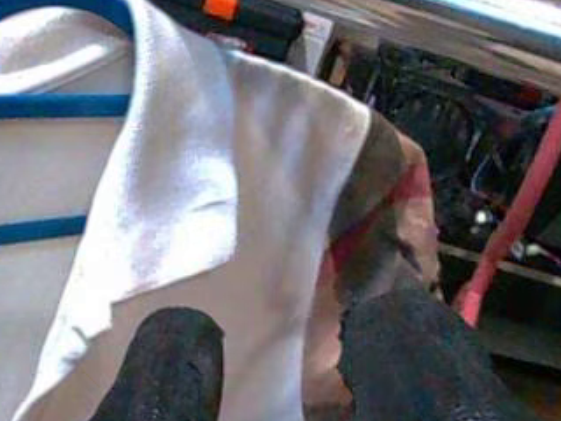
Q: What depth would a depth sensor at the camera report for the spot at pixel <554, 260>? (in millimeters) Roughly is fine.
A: 833 mm
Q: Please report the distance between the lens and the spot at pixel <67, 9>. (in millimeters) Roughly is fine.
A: 233 mm
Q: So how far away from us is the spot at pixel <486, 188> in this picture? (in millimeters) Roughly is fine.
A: 893 mm
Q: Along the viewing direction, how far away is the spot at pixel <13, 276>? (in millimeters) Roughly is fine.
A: 251 mm
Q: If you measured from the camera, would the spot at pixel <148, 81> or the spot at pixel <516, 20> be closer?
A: the spot at pixel <516, 20>
